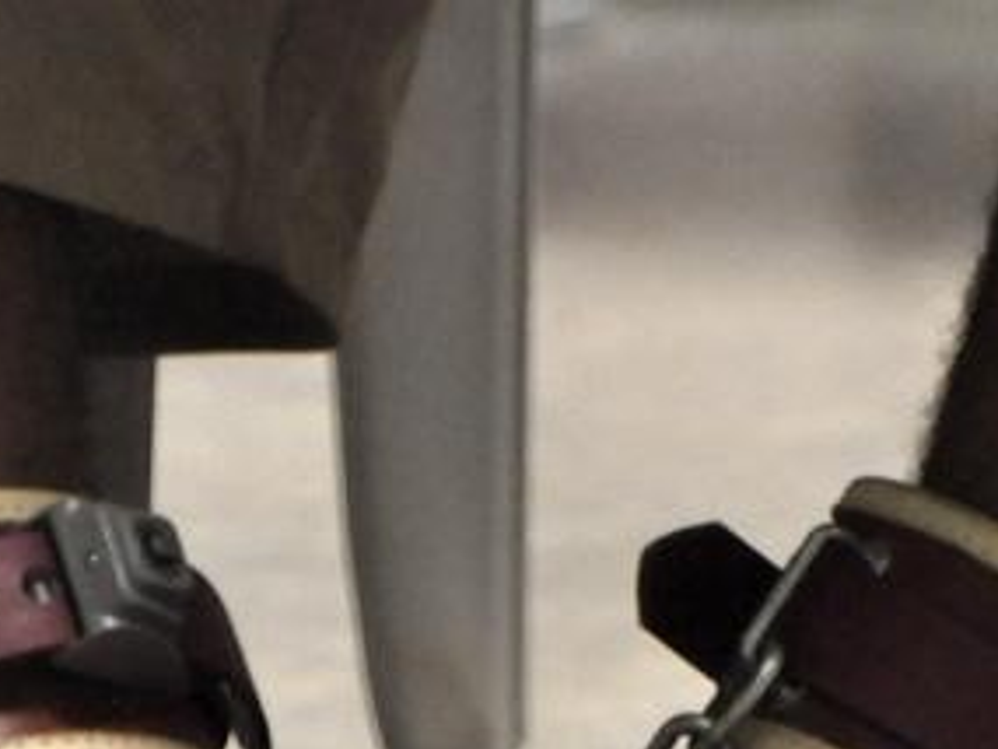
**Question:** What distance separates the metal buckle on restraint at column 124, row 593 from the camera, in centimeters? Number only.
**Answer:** 196.9

